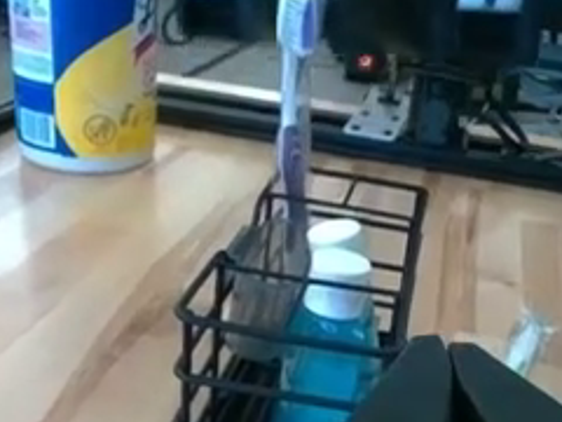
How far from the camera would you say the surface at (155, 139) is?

The surface at (155, 139) sits about 26.2 in away.

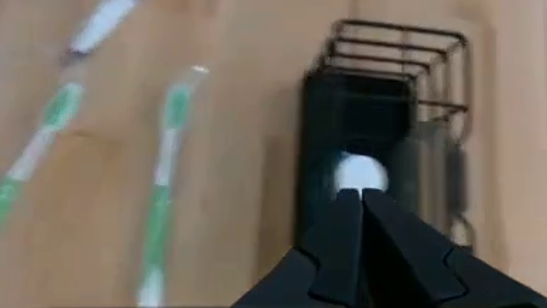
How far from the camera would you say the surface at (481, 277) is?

The surface at (481, 277) sits about 2.4 in away.

